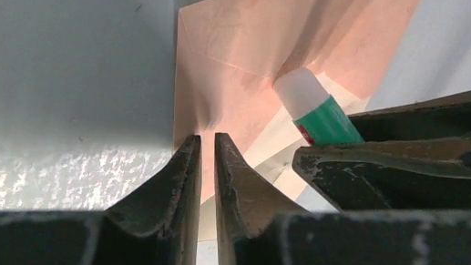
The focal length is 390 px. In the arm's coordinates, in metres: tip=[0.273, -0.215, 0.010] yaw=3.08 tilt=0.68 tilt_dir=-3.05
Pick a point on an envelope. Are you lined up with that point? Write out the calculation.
Envelope: at (320, 18)
Going straight down, the gripper lands at: (198, 136)
Error right in the image ≈ 0.061 m
Error up in the image ≈ 0.030 m
Image right, in the arm's axes = (cos(yaw), sin(yaw)) = (cos(3.08), sin(3.08)) = (-0.998, 0.062)
Image up, in the arm's axes = (-sin(yaw), cos(yaw)) = (-0.062, -0.998)
Move = error right × image right + error up × image up = 0.061 × (-0.998, 0.062) + 0.030 × (-0.062, -0.998) = (-0.063, -0.026) m
New position = tip + move = (0.273, -0.215) + (-0.063, -0.026) = (0.210, -0.241) m
Length of the move = √((-0.063)² + (-0.026)²) = 0.068 m
Lined up (within 0.02 m)? 0.068 ≥ 0.02, so no
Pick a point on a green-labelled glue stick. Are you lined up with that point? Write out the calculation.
Green-labelled glue stick: at (320, 118)
Going straight down, the gripper lands at: (198, 136)
Error right in the image ≈ 0.042 m
Error up in the image ≈ 0.003 m
Image right, in the arm's axes = (cos(yaw), sin(yaw)) = (cos(3.08), sin(3.08)) = (-0.998, 0.062)
Image up, in the arm's axes = (-sin(yaw), cos(yaw)) = (-0.062, -0.998)
Move = error right × image right + error up × image up = 0.042 × (-0.998, 0.062) + 0.003 × (-0.062, -0.998) = (-0.042, 0.000) m
New position = tip + move = (0.273, -0.215) + (-0.042, 0.000) = (0.231, -0.215) m
Length of the move = √((-0.042)² + 0.000²) = 0.042 m
Lined up (within 0.02 m)? 0.042 ≥ 0.02, so no
